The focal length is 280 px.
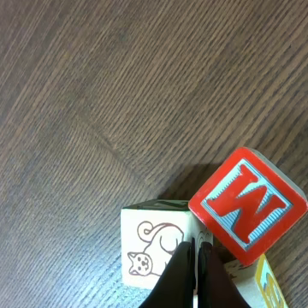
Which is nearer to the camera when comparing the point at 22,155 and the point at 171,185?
the point at 171,185

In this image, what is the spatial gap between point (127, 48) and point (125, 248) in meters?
0.099

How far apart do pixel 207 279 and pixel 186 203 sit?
0.055m

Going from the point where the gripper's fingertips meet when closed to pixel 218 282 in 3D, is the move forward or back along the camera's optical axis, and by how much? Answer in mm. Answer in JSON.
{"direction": "back", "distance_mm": 30}

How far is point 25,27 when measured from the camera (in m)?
0.183

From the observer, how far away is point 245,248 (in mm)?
90

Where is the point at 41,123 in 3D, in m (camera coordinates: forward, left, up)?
(0.176, 0.065, 0.018)

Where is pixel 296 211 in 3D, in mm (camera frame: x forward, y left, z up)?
(82, -45, -18)

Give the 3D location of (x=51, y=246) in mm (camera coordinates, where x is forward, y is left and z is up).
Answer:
(171, 58, -53)

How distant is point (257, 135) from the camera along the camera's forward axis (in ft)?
0.382

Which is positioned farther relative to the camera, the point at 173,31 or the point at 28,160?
the point at 28,160

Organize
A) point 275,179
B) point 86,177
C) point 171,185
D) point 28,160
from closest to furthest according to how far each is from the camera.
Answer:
point 275,179
point 171,185
point 86,177
point 28,160

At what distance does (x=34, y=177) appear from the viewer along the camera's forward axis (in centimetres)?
17.8

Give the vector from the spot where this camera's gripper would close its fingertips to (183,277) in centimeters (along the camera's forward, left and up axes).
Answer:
(-2.7, 0.7, 0.4)

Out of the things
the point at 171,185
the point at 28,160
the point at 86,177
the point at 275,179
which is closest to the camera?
the point at 275,179

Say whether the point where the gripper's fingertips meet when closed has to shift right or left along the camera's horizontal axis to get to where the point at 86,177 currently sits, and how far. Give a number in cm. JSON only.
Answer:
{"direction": "left", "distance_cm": 5.0}

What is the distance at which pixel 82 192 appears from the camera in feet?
0.528

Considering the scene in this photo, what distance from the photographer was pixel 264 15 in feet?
0.379

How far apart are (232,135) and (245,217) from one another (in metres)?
0.044

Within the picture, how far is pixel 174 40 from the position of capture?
0.446 feet

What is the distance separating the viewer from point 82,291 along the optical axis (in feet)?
0.525

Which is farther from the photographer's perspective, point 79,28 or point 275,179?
point 79,28

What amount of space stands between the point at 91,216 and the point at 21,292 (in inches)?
2.83

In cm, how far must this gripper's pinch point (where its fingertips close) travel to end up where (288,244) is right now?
4.5

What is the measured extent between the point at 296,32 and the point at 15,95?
6.48 inches

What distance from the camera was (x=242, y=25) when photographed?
0.120 metres
